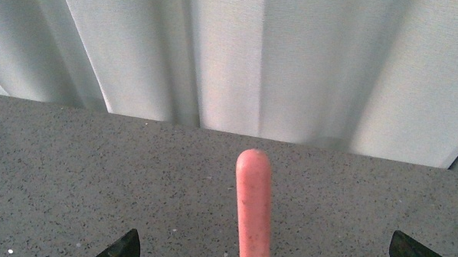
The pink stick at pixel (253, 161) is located 4.4 centimeters from the end effector's fingertips.
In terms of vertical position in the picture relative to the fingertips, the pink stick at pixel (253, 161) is further up.
